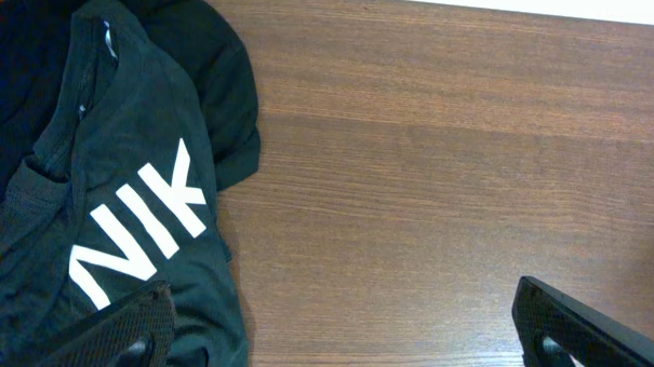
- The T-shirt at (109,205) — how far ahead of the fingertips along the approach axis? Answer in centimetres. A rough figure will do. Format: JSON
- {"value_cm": 22}
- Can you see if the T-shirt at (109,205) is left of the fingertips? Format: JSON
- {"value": true}
